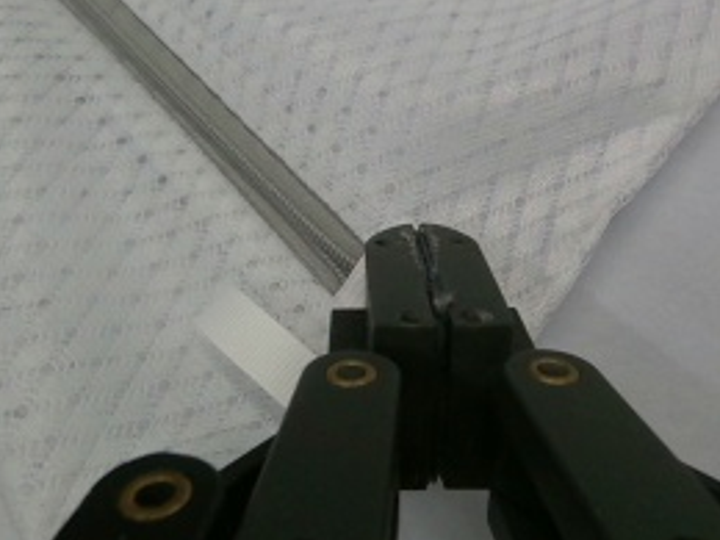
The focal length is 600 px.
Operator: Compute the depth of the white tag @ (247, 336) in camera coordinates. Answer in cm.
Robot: It's 10.0 centimetres away.
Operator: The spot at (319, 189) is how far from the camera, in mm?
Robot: Somewhere near 116 millimetres.
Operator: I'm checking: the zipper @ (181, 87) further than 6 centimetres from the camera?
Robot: Yes.
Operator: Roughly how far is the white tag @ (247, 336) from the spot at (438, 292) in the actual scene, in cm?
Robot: Around 3.6 centimetres.
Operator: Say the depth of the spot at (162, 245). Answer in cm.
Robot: The depth is 11.7 centimetres.
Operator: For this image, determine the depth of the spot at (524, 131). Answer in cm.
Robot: 10.8 centimetres, roughly.
